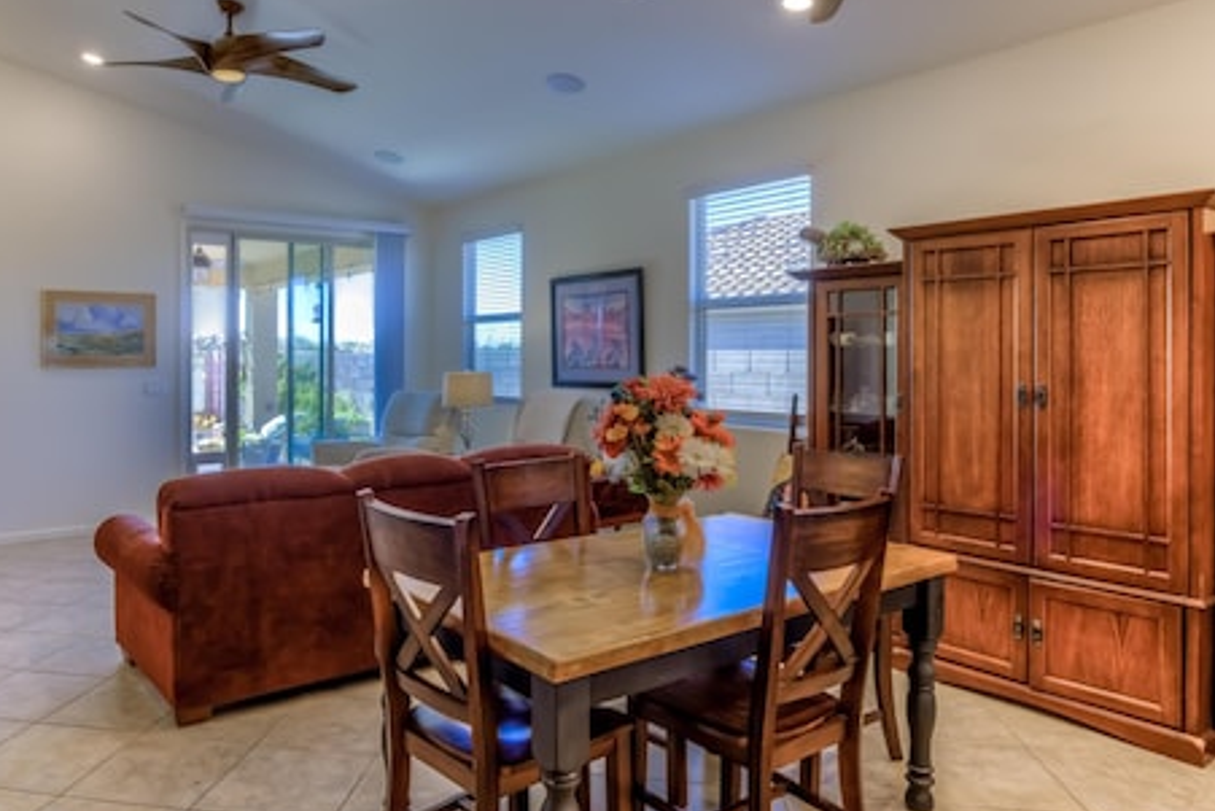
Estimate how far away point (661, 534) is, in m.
2.21
